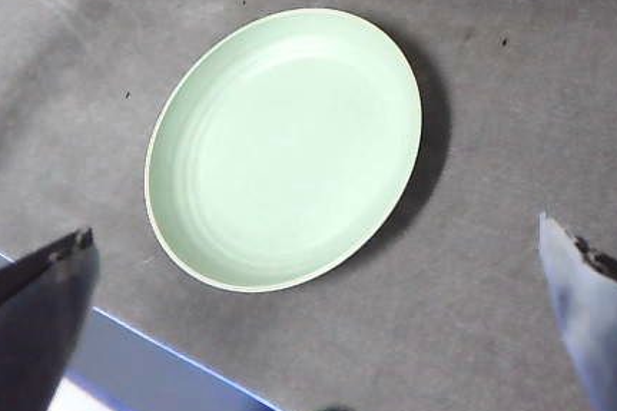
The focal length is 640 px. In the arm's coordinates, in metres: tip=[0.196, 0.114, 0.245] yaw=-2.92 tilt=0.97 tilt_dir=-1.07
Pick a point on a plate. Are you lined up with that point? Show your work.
Plate: at (284, 149)
Going straight down, the gripper lands at: (495, 405)
Offset right in the image ≈ -0.117 m
Offset up in the image ≈ 0.159 m
Image right, in the arm's axes = (cos(yaw), sin(yaw)) = (cos(-2.92), sin(-2.92)) = (-0.976, -0.220)
Image up, in the arm's axes = (-sin(yaw), cos(yaw)) = (0.220, -0.976)
Move = offset right × image right + offset up × image up = -0.117 × (-0.976, -0.220) + 0.159 × (0.220, -0.976) = (0.149, -0.129) m
Goal = tip + move = (0.196, 0.114) + (0.149, -0.129) = (0.345, -0.015) m
Distance to move = √(0.149² + (-0.129)²) = 0.197 m
Lined up (within 0.02 m)? 0.197 ≥ 0.02, so no
